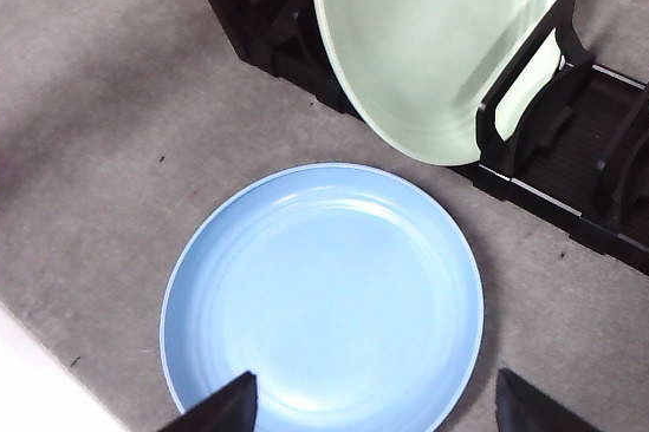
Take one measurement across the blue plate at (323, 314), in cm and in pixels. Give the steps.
Actual size ≈ 19.8 cm
Opposite edges: (207, 217), (441, 424)
Size in pixels = √((441 − 207)² + (424 − 217)²) = 312 px
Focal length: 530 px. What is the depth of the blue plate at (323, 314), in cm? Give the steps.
Depth = focal length × actual size ÷ size in pixels = 530 × 19.8 ÷ 312 = 33.6 cm
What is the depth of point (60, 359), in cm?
36.4
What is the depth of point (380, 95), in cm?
30.3
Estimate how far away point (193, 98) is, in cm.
42.6
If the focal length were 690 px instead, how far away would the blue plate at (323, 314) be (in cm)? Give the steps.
Depth = focal length × actual size ÷ size in pixels = 690 × 19.8 ÷ 312 = 43.8 cm
